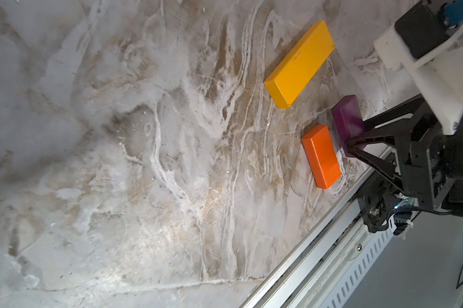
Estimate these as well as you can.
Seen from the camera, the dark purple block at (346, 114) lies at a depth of 29.3 centimeters.
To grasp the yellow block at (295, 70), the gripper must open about 3.3 centimeters.
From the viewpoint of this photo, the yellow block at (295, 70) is 25.4 centimeters away.
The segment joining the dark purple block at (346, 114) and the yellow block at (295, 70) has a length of 7.8 centimeters.
